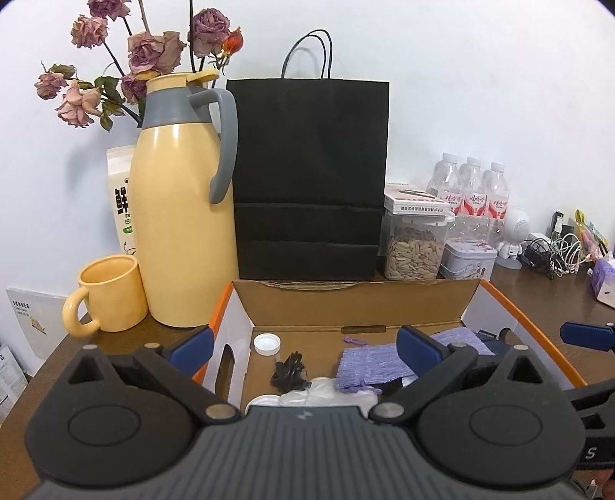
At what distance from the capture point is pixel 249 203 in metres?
0.44

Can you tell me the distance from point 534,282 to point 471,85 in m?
0.44

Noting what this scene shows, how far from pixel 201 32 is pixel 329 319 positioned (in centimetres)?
40.3

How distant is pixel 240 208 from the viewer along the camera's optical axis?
438 mm

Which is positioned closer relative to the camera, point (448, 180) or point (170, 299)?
point (170, 299)

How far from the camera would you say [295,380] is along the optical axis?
234 mm

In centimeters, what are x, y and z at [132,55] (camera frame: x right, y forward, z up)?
(-22.3, 24.9, 25.9)

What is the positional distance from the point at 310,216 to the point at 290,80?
0.22m

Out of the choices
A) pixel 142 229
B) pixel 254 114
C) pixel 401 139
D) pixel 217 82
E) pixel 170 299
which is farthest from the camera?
pixel 401 139

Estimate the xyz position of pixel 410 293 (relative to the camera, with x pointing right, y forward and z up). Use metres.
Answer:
(0.128, 0.334, -0.044)

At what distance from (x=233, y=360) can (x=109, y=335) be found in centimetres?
20.1

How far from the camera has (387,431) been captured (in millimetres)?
51

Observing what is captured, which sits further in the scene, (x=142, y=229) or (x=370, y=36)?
(x=370, y=36)

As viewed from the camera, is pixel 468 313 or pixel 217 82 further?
pixel 217 82

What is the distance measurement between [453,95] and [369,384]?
0.56m

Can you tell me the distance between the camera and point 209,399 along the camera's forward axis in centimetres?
6.3

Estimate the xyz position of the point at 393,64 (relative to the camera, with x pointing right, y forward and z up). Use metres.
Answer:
(0.167, 0.441, 0.368)

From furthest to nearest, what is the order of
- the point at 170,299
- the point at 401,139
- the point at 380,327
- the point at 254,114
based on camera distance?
the point at 401,139 > the point at 254,114 > the point at 380,327 > the point at 170,299

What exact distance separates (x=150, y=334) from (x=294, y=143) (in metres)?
0.34

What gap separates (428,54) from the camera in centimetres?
42.8

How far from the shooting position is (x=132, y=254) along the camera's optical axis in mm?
386

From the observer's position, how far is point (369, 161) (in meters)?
0.41

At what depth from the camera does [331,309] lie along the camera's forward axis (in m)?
0.34
